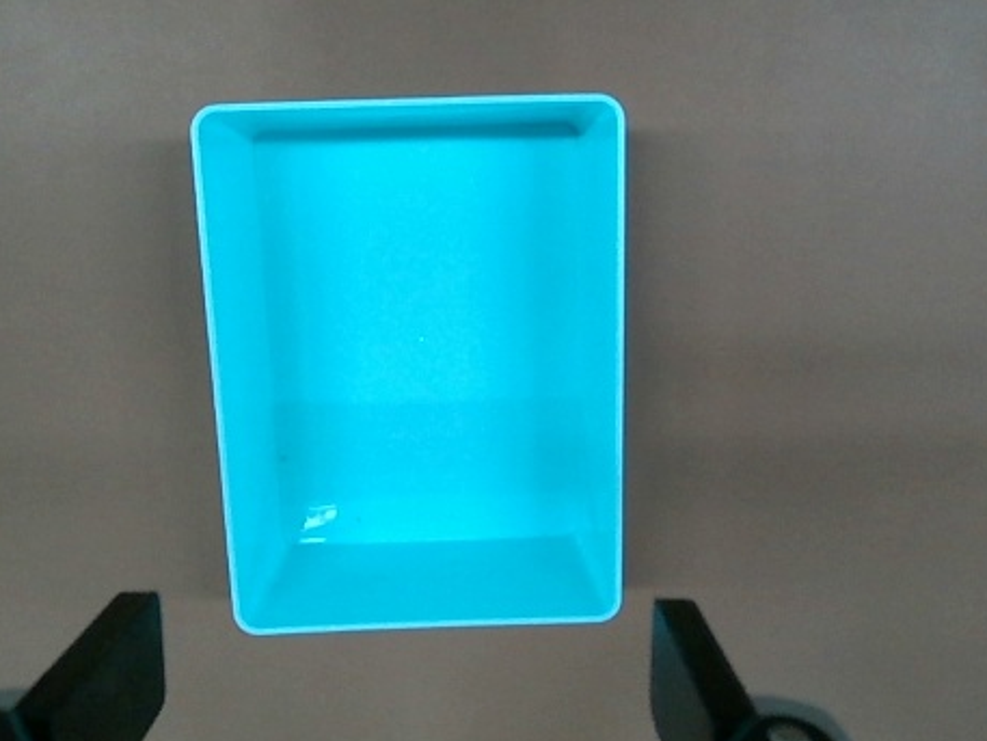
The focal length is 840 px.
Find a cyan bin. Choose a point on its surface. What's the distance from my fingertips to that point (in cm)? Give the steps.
Where the fingertips would meet: at (414, 616), depth ≈ 16.4 cm
Cyan bin: at (420, 111), depth ≈ 48.0 cm
Ahead = object depth − fingertip depth = 48.0 − 16.4 = 31.6 cm
Right of the fingertips ≈ -1.8 cm
Down from the fingertips ≈ -17.5 cm
Straight-line distance = √(ahead² + right² + down²) = √(31.6² + (-1.8)² + (-17.5)²) = 36.2 cm
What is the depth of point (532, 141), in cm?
56.5
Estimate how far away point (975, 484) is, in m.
0.61
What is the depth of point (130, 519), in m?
0.61
